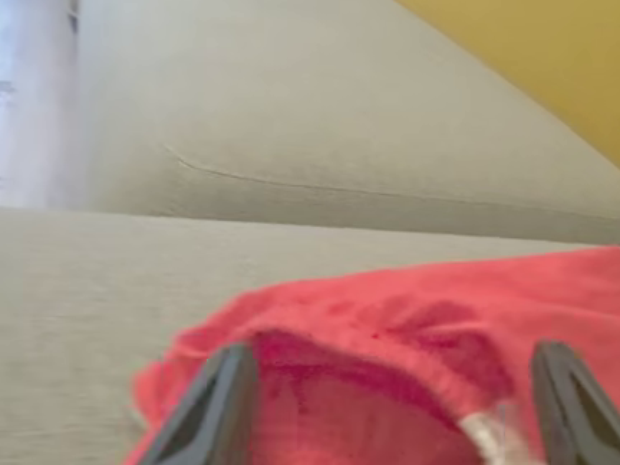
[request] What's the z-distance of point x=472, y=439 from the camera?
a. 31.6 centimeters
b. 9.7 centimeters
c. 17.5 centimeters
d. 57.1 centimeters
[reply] c.
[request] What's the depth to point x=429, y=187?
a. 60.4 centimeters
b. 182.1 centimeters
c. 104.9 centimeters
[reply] a.
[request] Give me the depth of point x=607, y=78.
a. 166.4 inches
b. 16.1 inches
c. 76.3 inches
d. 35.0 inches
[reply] d.
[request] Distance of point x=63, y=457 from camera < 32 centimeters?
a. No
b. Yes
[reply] b.
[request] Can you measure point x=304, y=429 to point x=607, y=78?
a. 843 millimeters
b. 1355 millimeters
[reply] a.
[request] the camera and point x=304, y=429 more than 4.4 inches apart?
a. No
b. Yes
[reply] b.
